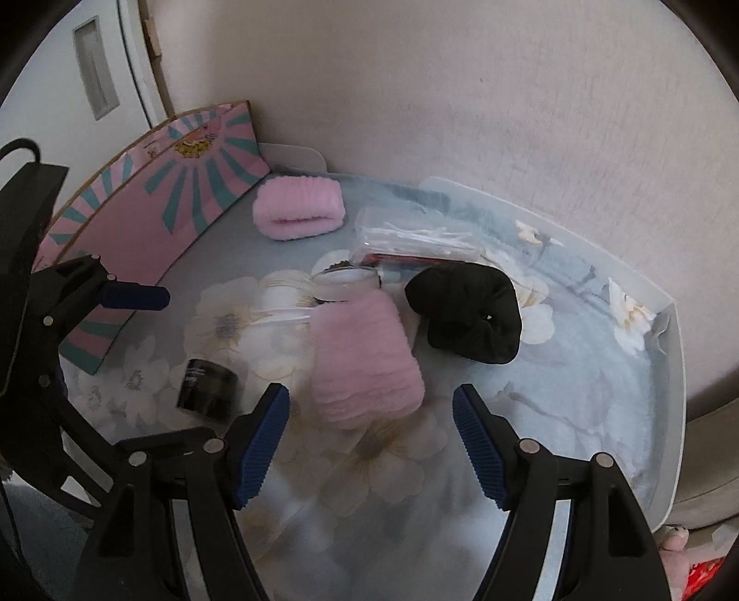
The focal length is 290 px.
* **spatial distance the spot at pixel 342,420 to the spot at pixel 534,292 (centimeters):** 16.6
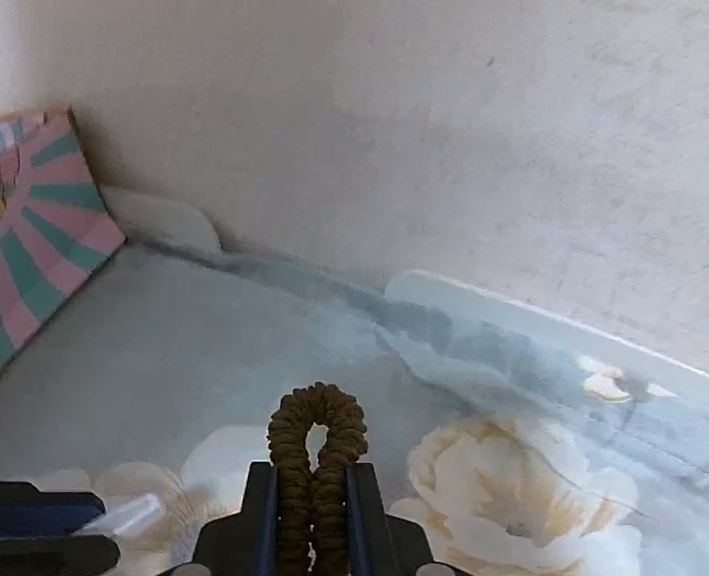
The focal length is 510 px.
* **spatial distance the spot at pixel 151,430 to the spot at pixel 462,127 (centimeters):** 18.7
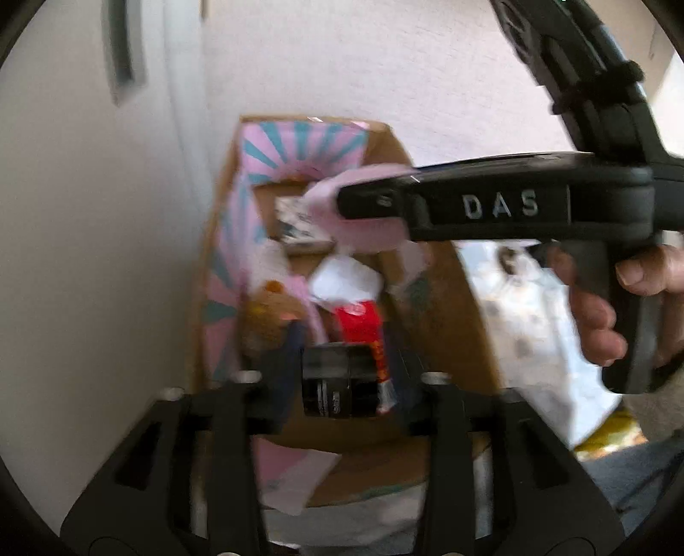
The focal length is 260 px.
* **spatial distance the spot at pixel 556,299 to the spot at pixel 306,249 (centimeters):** 42.9
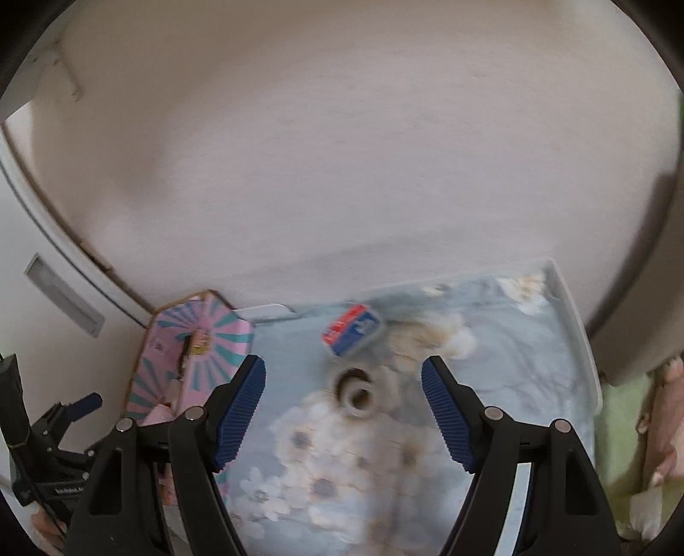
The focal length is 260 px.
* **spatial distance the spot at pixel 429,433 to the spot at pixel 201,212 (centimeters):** 34.6
